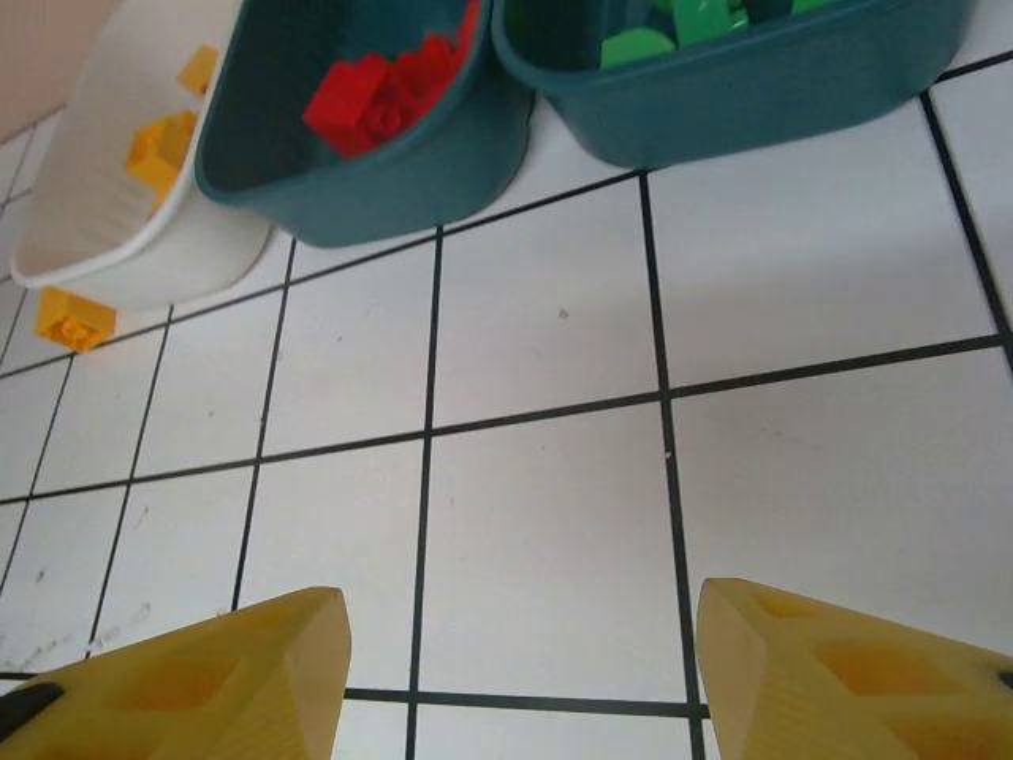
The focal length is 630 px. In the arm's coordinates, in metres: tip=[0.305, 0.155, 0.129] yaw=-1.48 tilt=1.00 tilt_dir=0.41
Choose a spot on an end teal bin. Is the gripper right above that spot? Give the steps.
End teal bin: at (744, 95)
Where the gripper would land: (698, 654)
Error right in the image ≈ 0.051 m
Error up in the image ≈ 0.162 m
Image right, in the arm's axes = (cos(yaw), sin(yaw)) = (cos(-1.48), sin(-1.48)) = (0.091, -0.996)
Image up, in the arm's axes = (-sin(yaw), cos(yaw)) = (0.996, 0.091)
Move = error right · image right + error up · image up = 0.051 · (0.091, -0.996) + 0.162 · (0.996, 0.091) = (0.166, -0.036) m
Target = tip + move = (0.305, 0.155) + (0.166, -0.036) = (0.471, 0.119) m
Distance to move = √(0.166² + (-0.036)²) = 0.170 m
Lined up (within 0.02 m)? 0.170 ≥ 0.02, so no
